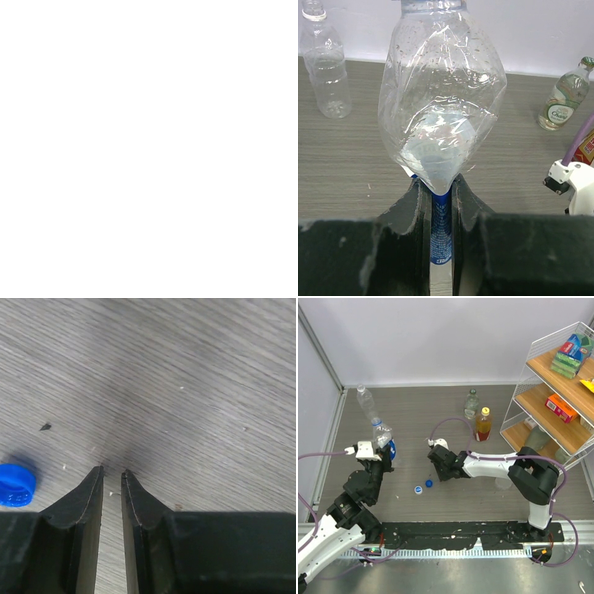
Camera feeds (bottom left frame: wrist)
State the distance between the gripper fingertips and the dark blue cap at (8, 485). Tell me briefly.
I'd put it at 0.064 meters.
